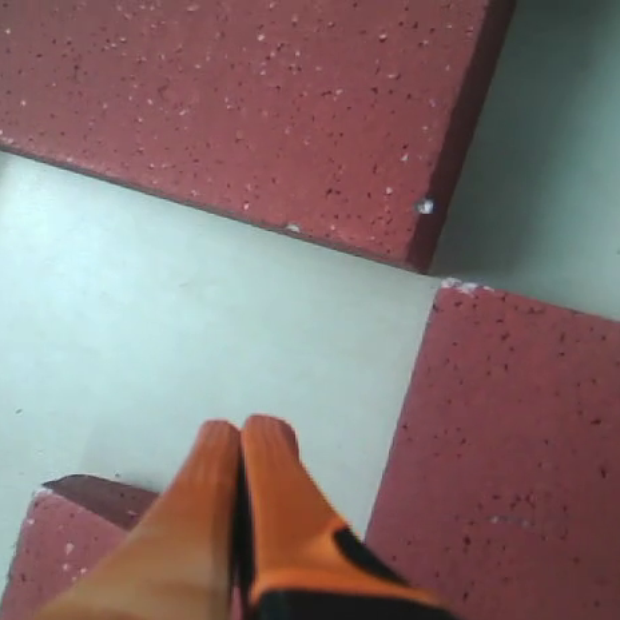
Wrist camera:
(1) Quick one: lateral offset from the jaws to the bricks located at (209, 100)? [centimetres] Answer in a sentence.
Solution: The left/right displacement of the bricks located at (209, 100) relative to the tool tip is 1.1 cm to the left.
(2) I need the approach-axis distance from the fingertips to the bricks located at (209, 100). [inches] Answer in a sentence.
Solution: To be level with the bricks located at (209, 100), the gripper must still advance 5.8 in.
